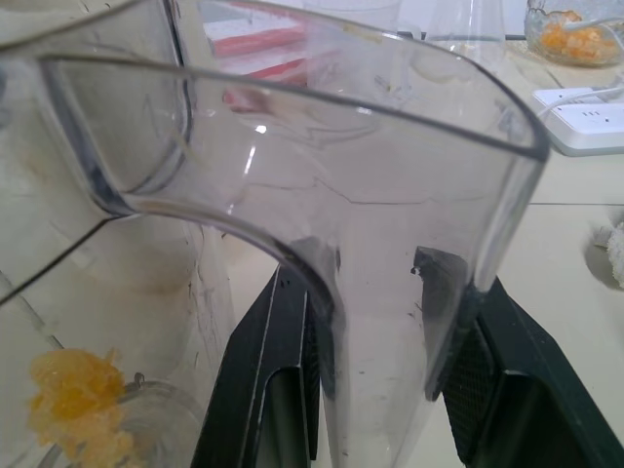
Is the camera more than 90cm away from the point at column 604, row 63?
no
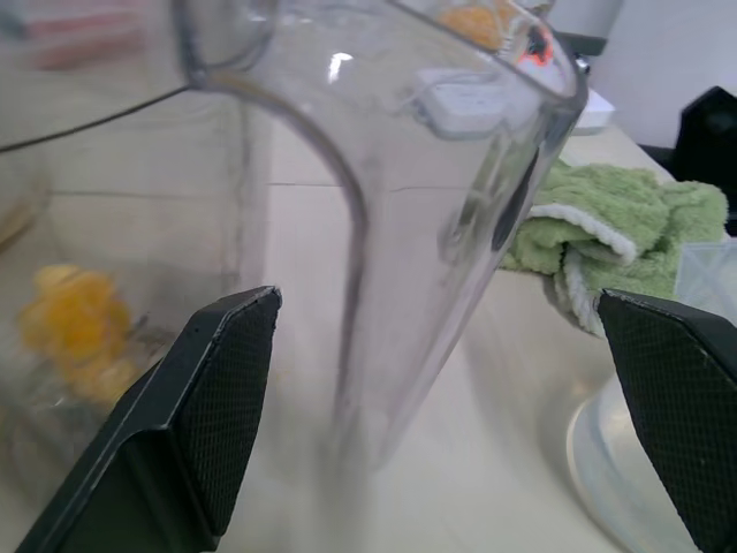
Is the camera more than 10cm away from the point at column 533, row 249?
yes
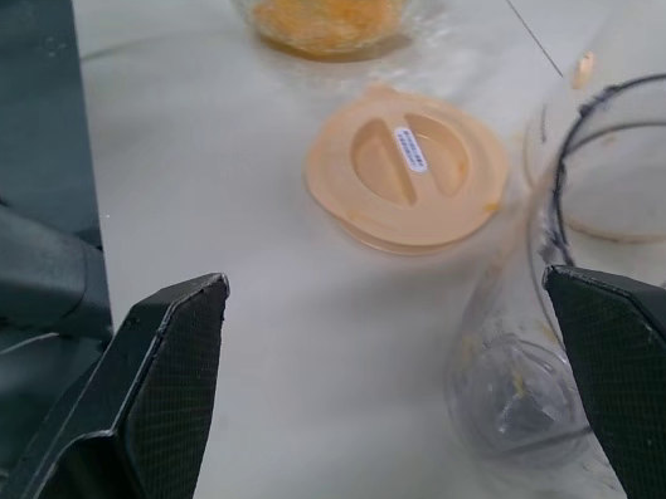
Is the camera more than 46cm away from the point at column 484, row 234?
no
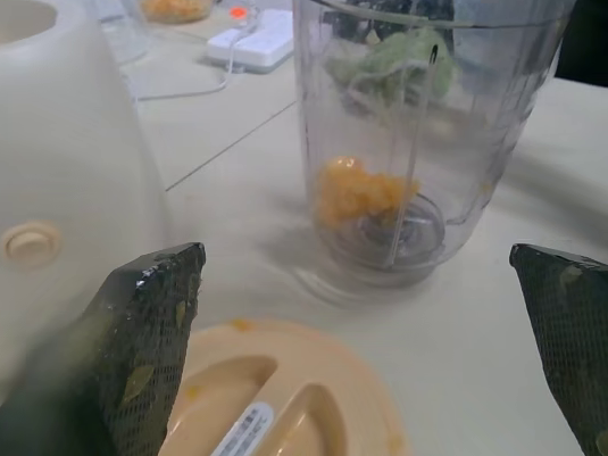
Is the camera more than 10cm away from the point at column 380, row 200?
yes
